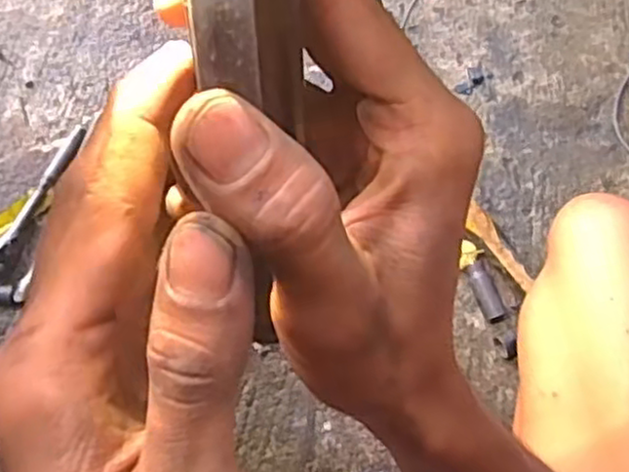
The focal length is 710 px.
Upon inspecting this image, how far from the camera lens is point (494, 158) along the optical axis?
0.81 metres

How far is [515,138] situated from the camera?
0.81 meters

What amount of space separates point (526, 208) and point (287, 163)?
70.8 cm

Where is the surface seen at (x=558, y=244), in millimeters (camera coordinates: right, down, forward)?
(186, 5, 529)

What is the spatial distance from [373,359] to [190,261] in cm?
5.9

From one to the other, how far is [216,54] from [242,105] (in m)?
0.01

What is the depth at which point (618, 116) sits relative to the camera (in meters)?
0.81

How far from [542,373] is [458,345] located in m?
0.27

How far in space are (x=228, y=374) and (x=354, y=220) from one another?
0.173ft

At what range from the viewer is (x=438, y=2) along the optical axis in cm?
85.4

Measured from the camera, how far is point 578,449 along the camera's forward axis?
47.3 cm

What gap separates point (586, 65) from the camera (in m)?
0.83

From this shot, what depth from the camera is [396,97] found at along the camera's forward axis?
0.18 metres

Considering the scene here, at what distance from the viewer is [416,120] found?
6.88 inches

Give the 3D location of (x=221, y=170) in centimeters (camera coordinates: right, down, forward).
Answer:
(-1.7, -1.3, 13.8)

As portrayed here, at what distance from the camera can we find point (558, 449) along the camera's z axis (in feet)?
1.58

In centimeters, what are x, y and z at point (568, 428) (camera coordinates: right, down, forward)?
(17.3, 12.9, 48.2)
